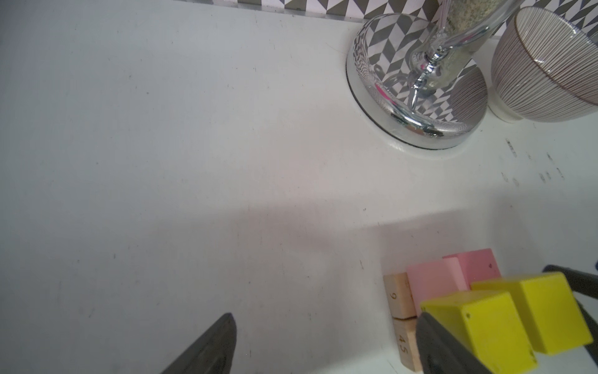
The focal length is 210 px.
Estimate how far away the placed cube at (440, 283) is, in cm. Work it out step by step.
Real size ≈ 3.3 cm
Opposite edges: (411, 291), (464, 277)
Size in the image = sqrt((464 - 411)^2 + (291 - 277)^2) = 55 px
Depth = focal length * real size / size in the image = 210 * 3.3 / 55 = 12.6 cm
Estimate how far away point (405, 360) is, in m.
0.129
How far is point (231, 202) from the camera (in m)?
0.143
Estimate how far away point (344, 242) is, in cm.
15.1
